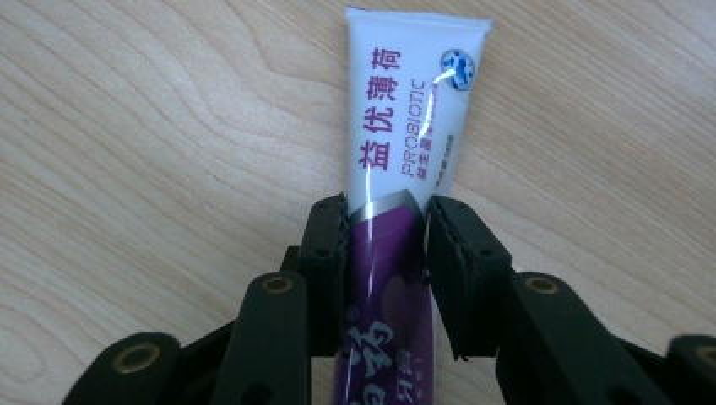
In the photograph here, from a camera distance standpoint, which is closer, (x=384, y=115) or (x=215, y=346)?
(x=215, y=346)

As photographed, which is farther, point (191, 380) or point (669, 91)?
point (669, 91)

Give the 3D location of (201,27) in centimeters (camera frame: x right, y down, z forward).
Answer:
(-5.4, -6.1, 12.7)

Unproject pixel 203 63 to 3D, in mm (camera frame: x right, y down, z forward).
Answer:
(-53, -48, 125)

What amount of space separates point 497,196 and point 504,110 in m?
0.031

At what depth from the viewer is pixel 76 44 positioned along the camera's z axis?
12.4 cm

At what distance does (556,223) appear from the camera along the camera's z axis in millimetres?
124

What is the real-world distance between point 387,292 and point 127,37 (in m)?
0.122

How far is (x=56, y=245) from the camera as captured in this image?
11.5cm

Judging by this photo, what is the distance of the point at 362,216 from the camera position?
0.090 m

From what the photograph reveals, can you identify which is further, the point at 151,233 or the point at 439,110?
the point at 151,233

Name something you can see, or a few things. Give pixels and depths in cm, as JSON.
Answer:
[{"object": "toothpaste tube", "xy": [406, 142], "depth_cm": 9.1}, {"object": "wooden bench", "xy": [127, 127], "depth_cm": 12.1}]

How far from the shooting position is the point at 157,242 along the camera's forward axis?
117mm

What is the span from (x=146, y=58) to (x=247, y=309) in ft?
0.349

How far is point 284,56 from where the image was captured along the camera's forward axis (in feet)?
0.416

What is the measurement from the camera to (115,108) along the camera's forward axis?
122 millimetres

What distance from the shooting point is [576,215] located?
124 millimetres
